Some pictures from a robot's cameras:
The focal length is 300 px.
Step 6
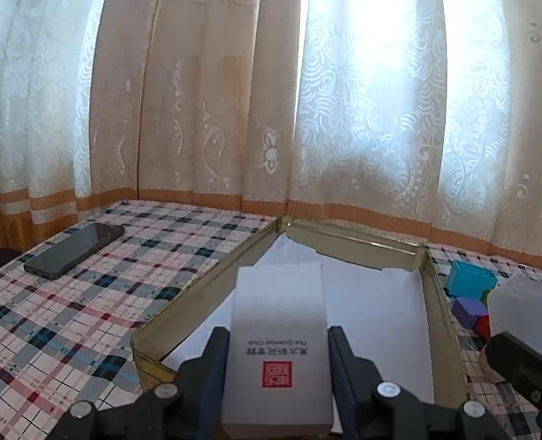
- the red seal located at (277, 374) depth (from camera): 95 mm
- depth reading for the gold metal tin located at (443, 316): 204 mm
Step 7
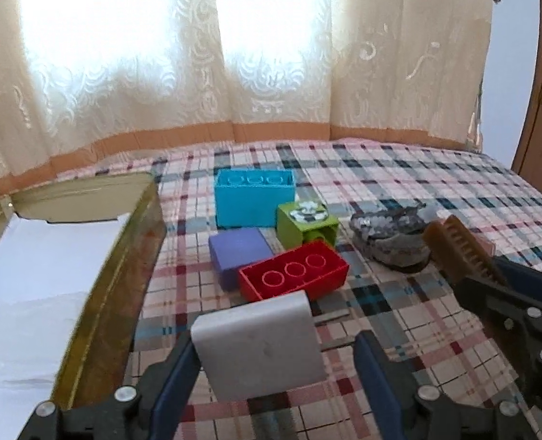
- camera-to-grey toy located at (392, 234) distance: 197 mm
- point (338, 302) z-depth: 182 mm
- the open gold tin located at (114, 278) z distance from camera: 138 mm
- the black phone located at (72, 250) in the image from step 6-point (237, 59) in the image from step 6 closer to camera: The black phone located at (72, 250) in the image from step 6
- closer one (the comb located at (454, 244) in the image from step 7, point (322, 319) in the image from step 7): The comb located at (454, 244) in the image from step 7
